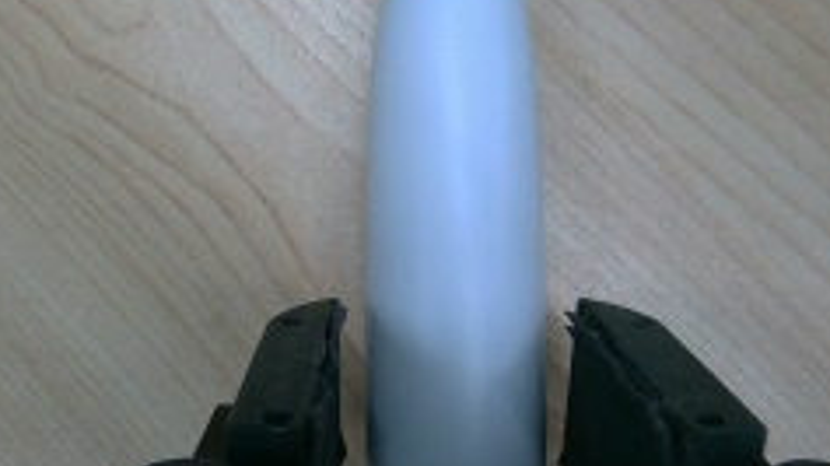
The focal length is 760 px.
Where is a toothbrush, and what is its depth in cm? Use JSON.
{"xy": [457, 285], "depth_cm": 8.8}
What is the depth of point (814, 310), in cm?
11.7
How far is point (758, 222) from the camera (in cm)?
11.7
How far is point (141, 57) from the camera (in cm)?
11.9
